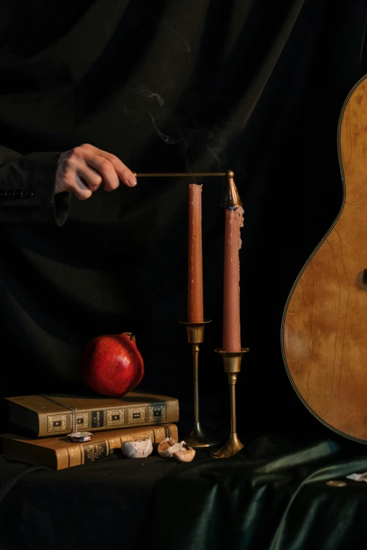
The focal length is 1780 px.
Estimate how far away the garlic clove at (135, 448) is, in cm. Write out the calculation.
Edges: (121, 451), (153, 447)
True size ≈ 4.5 cm
Size in pixels = √((153 − 121)² + (451 − 447)²) = 32 px
Depth = focal length × true size ÷ size in pixels = 1780 × 4.5 ÷ 32 = 250.3 cm
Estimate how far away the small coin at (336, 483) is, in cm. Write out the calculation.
Edges: (325, 483), (347, 483)
True size ≈ 2.9 cm
Size in pixels = 347 − 325 = 22 px
Depth = focal length × true size ÷ size in pixels = 1780 × 2.9 ÷ 22 = 234.6 cm
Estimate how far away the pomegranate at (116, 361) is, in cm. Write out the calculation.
Edges: (112, 334), (112, 397)
True size ≈ 9.2 cm
Size in pixels = 397 − 334 = 63 px
Depth = focal length × true size ÷ size in pixels = 1780 × 9.2 ÷ 63 = 259.9 cm
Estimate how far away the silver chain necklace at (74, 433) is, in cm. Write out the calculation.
Edges: (47, 396), (78, 442)
True size ≈ 8.0 cm
Size in pixels = √((78 − 47)² + (442 − 396)²) = 55 px
Depth = focal length × true size ÷ size in pixels = 1780 × 8.0 ÷ 55 = 258.9 cm
